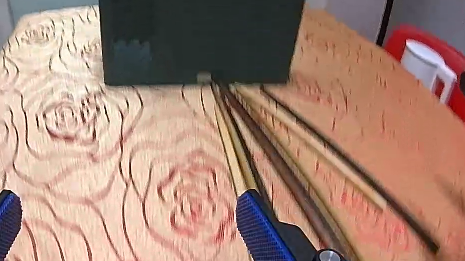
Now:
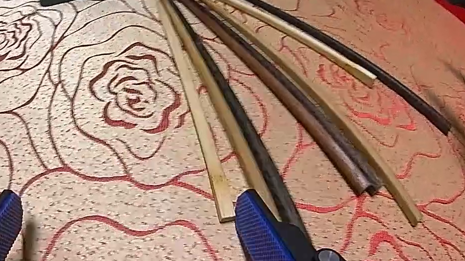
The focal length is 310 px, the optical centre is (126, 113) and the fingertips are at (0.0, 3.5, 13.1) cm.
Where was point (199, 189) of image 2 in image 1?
out of view
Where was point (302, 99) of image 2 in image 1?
[326, 223]
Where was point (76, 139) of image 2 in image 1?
[147, 239]
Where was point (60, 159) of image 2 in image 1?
[134, 255]
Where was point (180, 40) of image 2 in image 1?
[236, 156]
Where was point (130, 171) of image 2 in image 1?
out of view
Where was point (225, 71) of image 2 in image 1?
[270, 192]
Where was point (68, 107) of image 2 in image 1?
[140, 207]
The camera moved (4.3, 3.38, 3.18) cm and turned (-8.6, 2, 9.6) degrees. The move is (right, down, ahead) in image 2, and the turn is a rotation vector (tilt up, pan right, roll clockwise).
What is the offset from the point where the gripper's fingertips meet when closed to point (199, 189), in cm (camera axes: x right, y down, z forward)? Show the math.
Match in image 1: out of view, so can't triangulate
Estimated depth ≈ 12.9 cm
Right of the camera ≈ 3.2 cm
Down from the camera ≈ 3.3 cm
From the fingertips = (right, down, depth) - fingertips = (3.2, 3.3, 12.9) - (0.0, 3.5, 13.1) = (3.2, -0.2, -0.2) cm
Between the fingers? maybe
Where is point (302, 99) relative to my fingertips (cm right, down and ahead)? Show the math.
Match in image 1: (326, 223)
Lens distortion: too large to triangulate
Estimated depth ≈ 14.9 cm
Right of the camera ≈ 9.6 cm
Down from the camera ≈ -0.8 cm
From the fingertips = (right, down, depth) - fingertips = (9.6, -0.8, 14.9) - (0.0, 3.5, 13.1) = (9.6, -4.3, 1.8) cm
Between the fingers? no
